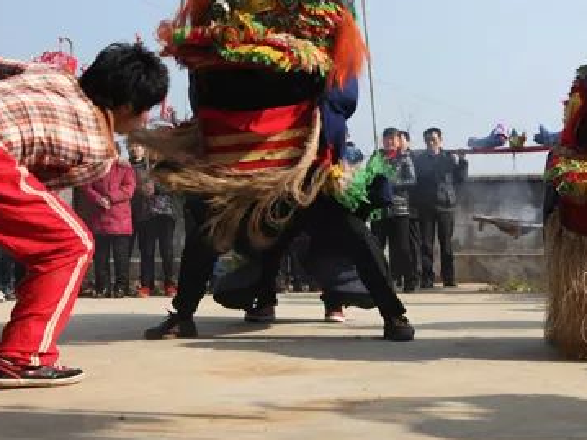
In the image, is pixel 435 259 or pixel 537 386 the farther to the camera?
pixel 435 259

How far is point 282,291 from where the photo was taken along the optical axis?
433 inches

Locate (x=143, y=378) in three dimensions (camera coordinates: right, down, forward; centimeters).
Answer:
(-56, 60, 409)

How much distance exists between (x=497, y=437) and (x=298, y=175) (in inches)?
90.3

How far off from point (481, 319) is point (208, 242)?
230 cm

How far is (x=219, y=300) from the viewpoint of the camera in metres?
5.86

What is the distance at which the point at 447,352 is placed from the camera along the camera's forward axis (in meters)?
4.85

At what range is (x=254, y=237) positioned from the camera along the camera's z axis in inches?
207

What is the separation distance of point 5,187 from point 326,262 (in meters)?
2.09

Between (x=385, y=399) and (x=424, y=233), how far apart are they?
7.96 metres

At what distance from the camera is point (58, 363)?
4.47 metres

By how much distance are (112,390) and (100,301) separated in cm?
532

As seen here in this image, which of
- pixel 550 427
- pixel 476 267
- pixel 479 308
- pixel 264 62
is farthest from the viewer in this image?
pixel 476 267

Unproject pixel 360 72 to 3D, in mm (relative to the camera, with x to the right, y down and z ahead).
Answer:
(328, -719, 5237)

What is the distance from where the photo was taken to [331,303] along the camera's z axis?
6.11m

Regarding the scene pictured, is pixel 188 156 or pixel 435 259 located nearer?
pixel 188 156

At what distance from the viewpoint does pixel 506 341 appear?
5.42 meters

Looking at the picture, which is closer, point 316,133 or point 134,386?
point 134,386

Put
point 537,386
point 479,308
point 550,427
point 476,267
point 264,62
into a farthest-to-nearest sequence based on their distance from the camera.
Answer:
point 476,267 → point 479,308 → point 264,62 → point 537,386 → point 550,427

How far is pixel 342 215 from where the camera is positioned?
17.3ft

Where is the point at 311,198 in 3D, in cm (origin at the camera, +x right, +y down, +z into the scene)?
(8, -10, 507)

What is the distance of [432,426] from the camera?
122 inches

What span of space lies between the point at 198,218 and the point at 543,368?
76.6 inches
